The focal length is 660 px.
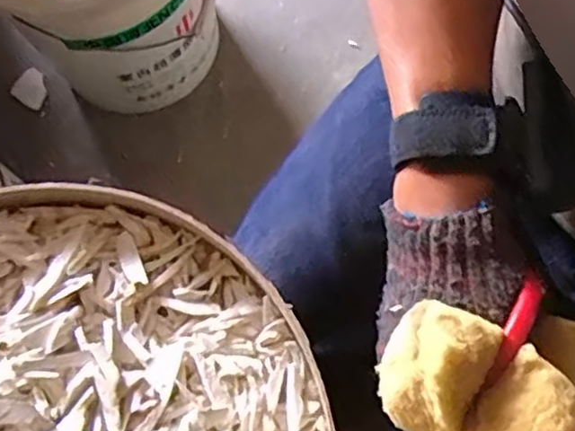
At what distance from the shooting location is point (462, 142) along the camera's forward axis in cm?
28.3

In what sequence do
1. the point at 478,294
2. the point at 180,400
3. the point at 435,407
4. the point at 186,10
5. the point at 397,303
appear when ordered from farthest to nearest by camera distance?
the point at 186,10, the point at 180,400, the point at 397,303, the point at 478,294, the point at 435,407

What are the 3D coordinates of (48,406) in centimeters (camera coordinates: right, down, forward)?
(-12.2, 9.7, 35.1)

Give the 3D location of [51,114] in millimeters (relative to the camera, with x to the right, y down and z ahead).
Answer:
(-354, -153, 1007)

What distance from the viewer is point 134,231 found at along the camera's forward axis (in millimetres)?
384

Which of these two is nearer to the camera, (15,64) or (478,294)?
(478,294)

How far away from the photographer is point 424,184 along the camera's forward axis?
0.975 ft

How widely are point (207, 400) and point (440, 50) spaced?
215 mm

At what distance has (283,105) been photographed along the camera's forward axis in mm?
994

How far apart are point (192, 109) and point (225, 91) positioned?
5.6 centimetres

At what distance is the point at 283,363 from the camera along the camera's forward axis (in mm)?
361

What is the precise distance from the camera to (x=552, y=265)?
406 millimetres

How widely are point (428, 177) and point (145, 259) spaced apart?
17.5 centimetres

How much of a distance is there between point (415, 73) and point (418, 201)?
5.9cm

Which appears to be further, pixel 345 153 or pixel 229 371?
pixel 345 153

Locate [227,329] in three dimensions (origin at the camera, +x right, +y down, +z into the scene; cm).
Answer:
(-3.2, 6.1, 36.6)

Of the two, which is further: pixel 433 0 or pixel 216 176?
pixel 216 176

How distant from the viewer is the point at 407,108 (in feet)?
1.00

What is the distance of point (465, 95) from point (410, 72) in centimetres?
2.8

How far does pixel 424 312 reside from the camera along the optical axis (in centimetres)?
27.4

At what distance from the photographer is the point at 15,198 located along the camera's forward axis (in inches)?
14.98

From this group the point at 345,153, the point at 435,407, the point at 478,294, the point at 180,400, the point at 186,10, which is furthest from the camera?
the point at 186,10

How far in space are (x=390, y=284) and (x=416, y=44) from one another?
11.5 cm
